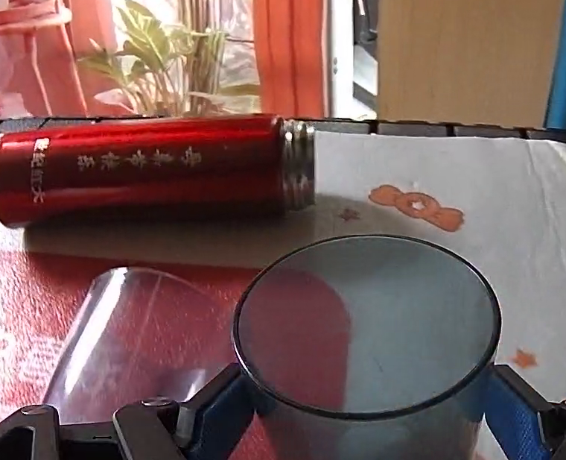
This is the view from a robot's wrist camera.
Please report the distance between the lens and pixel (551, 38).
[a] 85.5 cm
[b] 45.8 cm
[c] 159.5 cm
[b]

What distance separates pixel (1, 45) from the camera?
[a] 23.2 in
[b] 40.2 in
[b]

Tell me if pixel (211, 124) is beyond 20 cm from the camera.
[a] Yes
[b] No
[a]

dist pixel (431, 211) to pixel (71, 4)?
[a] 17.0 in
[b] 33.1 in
[b]

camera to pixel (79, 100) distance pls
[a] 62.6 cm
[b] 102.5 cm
[b]

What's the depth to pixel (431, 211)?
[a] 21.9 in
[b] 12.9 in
[b]

